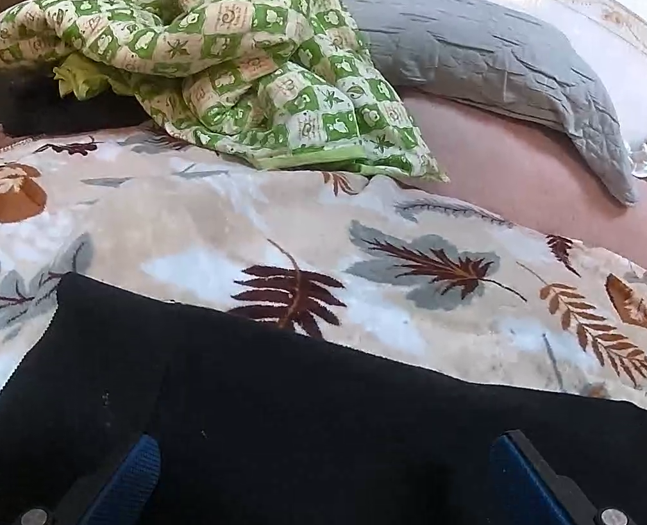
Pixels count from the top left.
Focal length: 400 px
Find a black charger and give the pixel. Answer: not in the image
